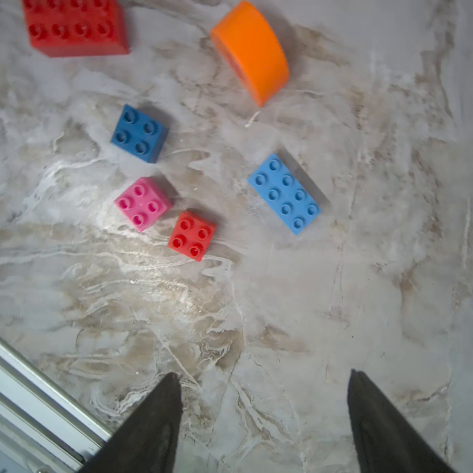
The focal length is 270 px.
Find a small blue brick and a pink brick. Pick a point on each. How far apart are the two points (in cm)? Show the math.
Small blue brick: at (282, 191), depth ≈ 22.9 cm
Pink brick: at (142, 202), depth ≈ 22.3 cm
Difference across the image ≈ 11.7 cm
Depth difference = 22.9 - 22.3 = 0.6 cm
Total distance = √(difference across the image² + depth difference²) = √(11.7² + 0.6²) = 11.7 cm
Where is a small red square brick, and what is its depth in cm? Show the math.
Position in the image: (192, 232)
Opposite edges: (183, 254), (200, 217)
Size in pixels = √((200 - 183)² + (254 - 217)²) = 41 px
Real size ≈ 3.3 cm
Distance from the camera = focal length · real size / size in pixels = 270 · 3.3 / 41 = 21.7 cm
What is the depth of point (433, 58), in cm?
23.6
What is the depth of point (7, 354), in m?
0.259
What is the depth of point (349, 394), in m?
0.096
